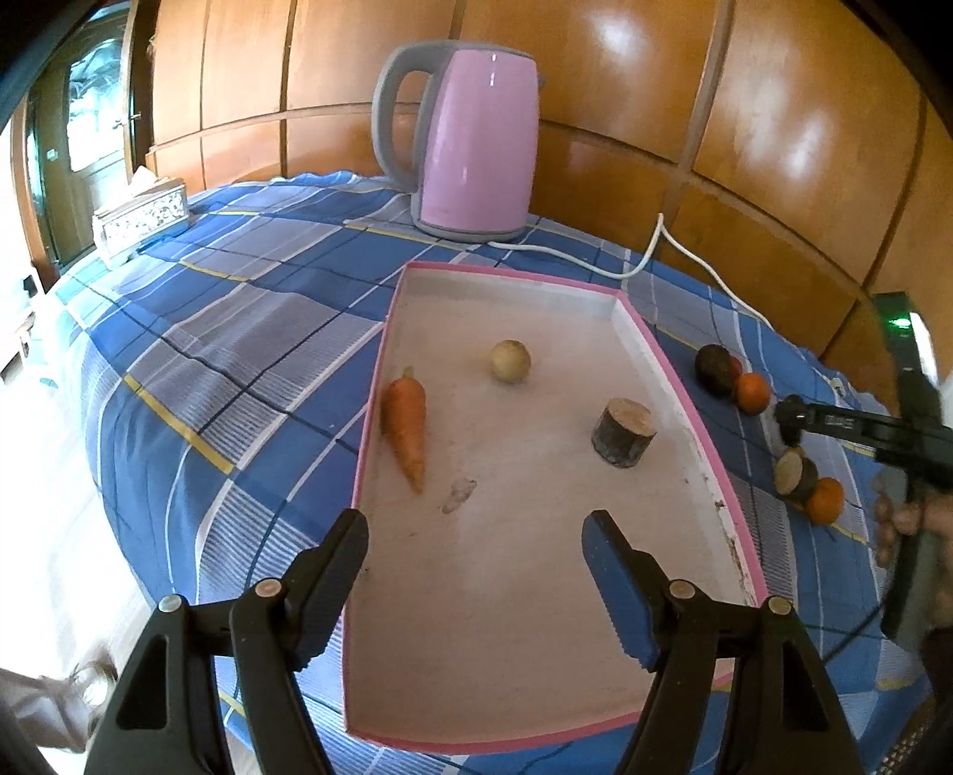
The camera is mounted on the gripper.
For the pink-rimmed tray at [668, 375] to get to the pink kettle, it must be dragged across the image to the left.
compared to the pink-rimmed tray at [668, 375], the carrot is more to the left in this shot.
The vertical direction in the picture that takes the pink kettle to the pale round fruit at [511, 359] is down.
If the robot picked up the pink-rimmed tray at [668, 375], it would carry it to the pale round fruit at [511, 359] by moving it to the left in the frame.
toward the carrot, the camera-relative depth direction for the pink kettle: closer
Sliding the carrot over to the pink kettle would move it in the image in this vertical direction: up.
